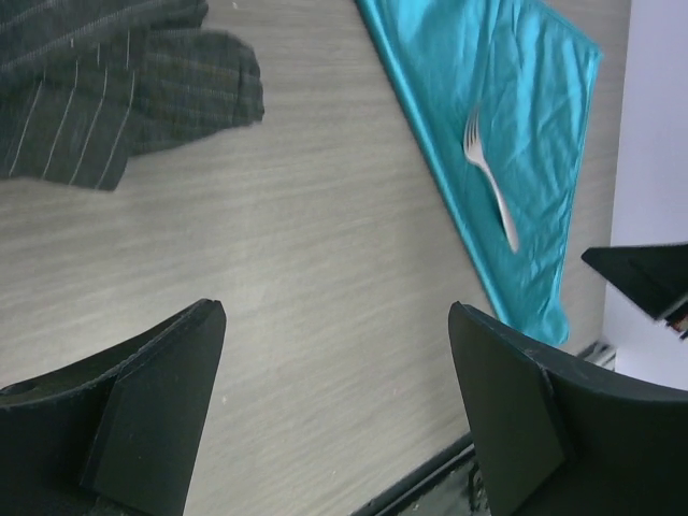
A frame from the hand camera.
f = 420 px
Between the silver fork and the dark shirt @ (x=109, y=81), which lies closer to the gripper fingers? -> Nearer: the dark shirt
